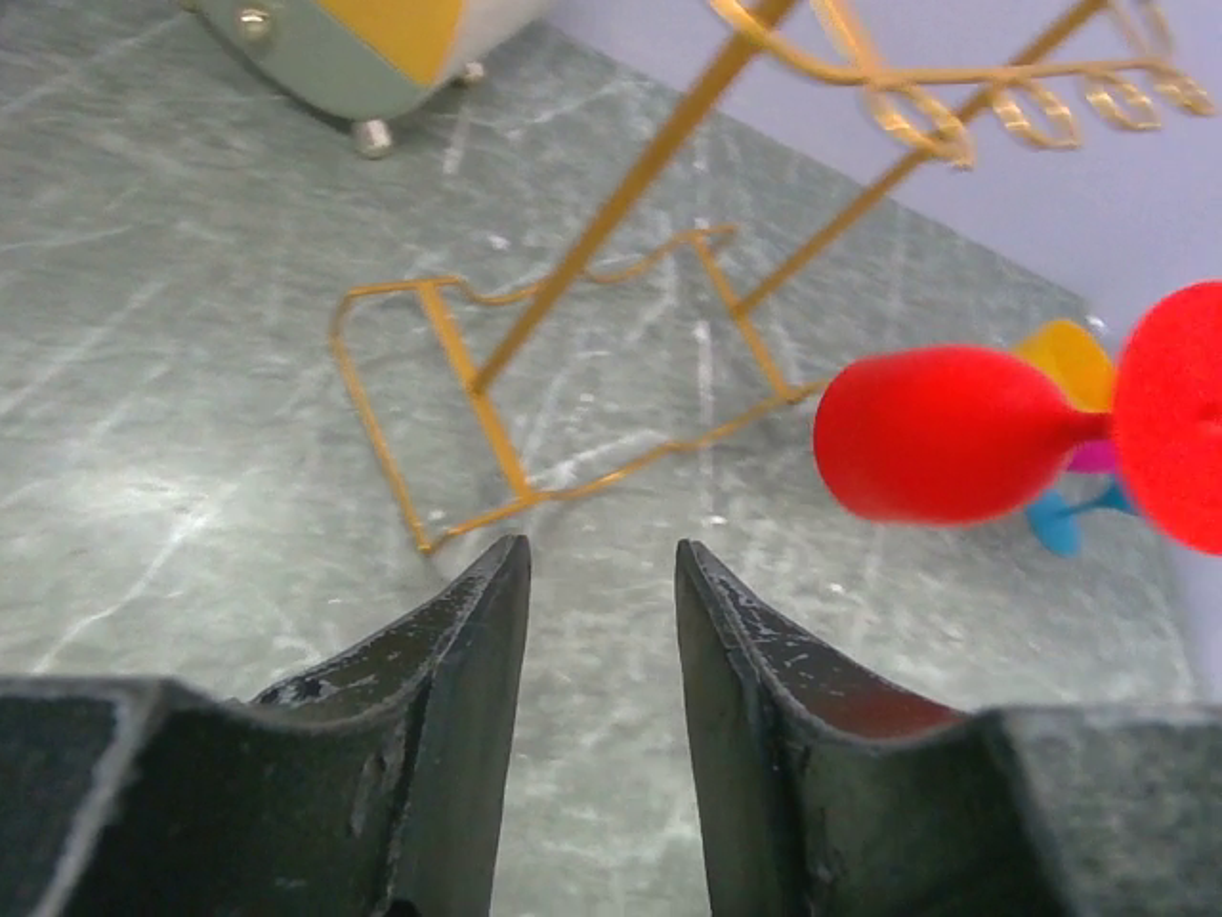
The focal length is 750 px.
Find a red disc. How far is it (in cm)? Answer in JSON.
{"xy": [1169, 377], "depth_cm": 19.8}
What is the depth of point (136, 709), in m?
0.033
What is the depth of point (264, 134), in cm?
49.3
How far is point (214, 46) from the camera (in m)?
0.503
